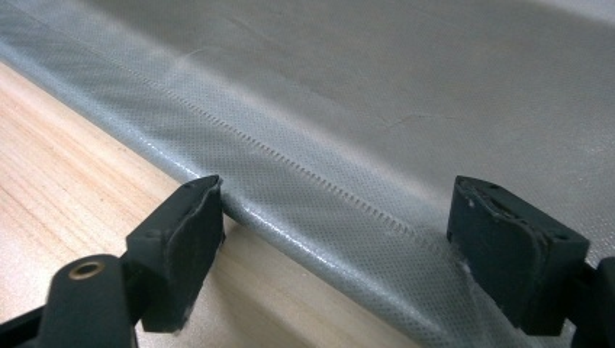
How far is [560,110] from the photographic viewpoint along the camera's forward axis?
0.383ft

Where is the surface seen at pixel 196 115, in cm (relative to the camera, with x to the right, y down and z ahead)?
(-4.2, -2.2, 12.0)

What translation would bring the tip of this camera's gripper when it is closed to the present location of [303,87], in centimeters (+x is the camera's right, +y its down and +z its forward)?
(-1.0, -4.2, 1.8)

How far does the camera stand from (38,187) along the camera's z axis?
0.119 m

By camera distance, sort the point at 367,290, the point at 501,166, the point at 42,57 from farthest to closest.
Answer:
the point at 42,57
the point at 501,166
the point at 367,290

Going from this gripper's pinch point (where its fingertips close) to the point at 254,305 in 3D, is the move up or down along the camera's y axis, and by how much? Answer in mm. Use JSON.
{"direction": "down", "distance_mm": 33}

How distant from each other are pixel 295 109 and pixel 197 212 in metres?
0.063

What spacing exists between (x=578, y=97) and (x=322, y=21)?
117mm

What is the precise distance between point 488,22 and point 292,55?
0.334 feet

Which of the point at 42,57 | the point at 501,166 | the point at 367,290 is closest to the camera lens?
the point at 367,290

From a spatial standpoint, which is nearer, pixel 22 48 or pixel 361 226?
pixel 361 226

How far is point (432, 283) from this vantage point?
83 millimetres

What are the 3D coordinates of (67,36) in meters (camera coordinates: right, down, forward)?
(-0.120, -0.069, 0.157)

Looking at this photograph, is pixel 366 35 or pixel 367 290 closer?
pixel 367 290

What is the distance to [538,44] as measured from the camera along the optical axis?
0.150 m

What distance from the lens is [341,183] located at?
0.100 metres

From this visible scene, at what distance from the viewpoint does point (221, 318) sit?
9.4 cm

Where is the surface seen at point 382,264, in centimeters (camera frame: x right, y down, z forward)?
(2.0, 2.5, 8.6)

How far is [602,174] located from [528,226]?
63 mm

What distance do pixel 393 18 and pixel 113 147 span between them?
14.5cm

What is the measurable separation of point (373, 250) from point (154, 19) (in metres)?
0.163

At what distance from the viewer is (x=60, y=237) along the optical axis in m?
0.108

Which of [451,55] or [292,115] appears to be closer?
[292,115]

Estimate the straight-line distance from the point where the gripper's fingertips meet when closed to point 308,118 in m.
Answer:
0.029

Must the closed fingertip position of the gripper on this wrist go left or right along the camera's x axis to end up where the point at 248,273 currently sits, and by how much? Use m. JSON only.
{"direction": "left", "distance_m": 0.027}

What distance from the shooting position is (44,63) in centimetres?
14.2

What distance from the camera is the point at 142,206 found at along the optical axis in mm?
113
